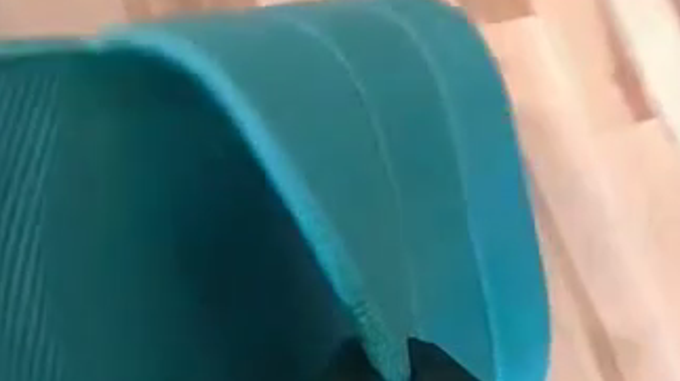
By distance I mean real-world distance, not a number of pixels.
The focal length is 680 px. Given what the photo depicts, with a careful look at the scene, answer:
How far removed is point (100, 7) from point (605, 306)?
0.239 meters

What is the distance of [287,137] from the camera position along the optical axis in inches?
3.99

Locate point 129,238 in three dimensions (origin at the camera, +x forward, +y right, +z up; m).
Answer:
(0.114, -0.035, -0.008)

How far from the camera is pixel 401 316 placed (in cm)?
10.6

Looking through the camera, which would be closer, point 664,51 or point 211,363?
point 211,363

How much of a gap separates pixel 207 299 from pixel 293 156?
3.5 cm

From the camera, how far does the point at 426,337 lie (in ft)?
0.370

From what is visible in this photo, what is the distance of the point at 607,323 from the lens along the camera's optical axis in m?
0.292

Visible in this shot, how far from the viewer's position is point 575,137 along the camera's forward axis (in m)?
0.317

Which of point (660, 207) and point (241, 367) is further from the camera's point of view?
point (660, 207)

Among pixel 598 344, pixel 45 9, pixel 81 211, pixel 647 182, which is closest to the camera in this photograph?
pixel 81 211

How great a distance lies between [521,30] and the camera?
0.325 meters

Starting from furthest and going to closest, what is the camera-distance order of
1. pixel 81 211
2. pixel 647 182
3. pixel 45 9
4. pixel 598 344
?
1. pixel 647 182
2. pixel 598 344
3. pixel 45 9
4. pixel 81 211

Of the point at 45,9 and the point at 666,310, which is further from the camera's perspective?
the point at 666,310

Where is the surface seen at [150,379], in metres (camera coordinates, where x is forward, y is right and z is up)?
(0.111, -0.032, -0.032)

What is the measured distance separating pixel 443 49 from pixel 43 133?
7.4 cm

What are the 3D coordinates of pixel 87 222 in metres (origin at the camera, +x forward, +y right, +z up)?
(0.110, -0.041, -0.005)

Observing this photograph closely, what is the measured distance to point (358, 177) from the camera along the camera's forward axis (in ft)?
0.358

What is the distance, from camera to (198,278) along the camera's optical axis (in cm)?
12.0

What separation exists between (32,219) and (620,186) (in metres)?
0.276

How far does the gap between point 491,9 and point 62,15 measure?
186mm

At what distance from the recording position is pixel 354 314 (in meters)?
0.094

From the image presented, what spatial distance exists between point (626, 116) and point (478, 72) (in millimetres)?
222
